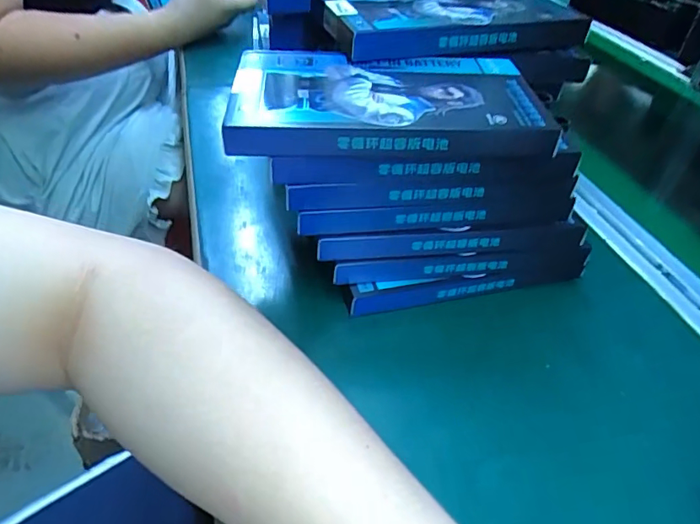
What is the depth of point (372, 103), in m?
0.263
